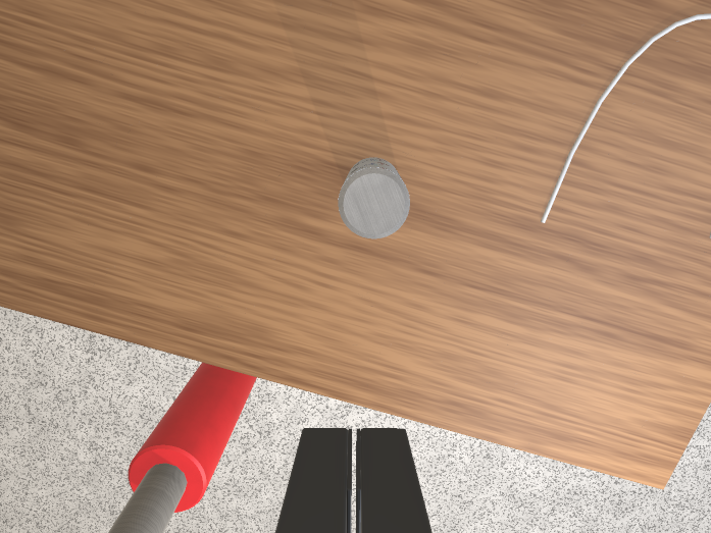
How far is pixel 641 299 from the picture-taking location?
20.79 inches

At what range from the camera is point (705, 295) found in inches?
20.67

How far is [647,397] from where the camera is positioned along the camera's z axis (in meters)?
0.557

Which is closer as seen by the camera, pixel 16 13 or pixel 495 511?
pixel 16 13

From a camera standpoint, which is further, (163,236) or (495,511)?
(495,511)

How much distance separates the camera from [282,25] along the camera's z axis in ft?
1.542

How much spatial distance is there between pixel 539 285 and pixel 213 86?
1.233 ft

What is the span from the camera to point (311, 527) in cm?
8.4

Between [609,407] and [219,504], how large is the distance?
1231 millimetres

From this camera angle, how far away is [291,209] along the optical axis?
0.514 m

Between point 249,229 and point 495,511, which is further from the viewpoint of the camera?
point 495,511

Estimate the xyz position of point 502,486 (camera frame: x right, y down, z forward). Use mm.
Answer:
(403, 605, 1414)

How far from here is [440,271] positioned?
526 mm

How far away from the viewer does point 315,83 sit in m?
0.482

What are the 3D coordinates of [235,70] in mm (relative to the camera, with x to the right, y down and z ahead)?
(-113, -183, 481)

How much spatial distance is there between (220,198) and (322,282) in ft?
0.437

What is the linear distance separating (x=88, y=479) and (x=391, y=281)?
134.5 centimetres
